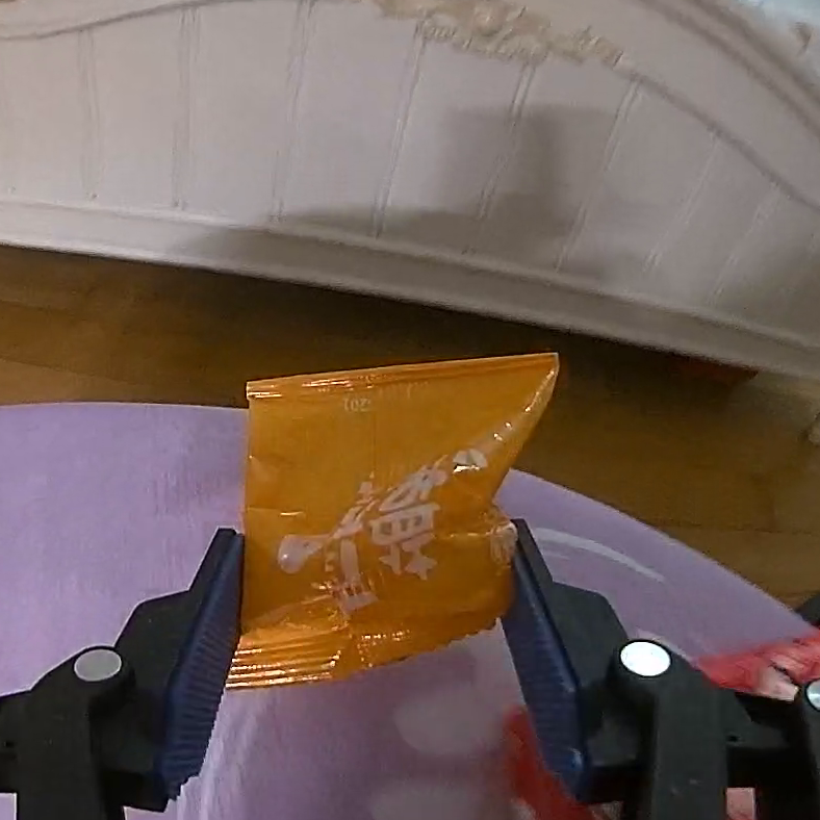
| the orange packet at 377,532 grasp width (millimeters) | 47 |
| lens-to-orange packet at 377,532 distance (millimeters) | 108 |
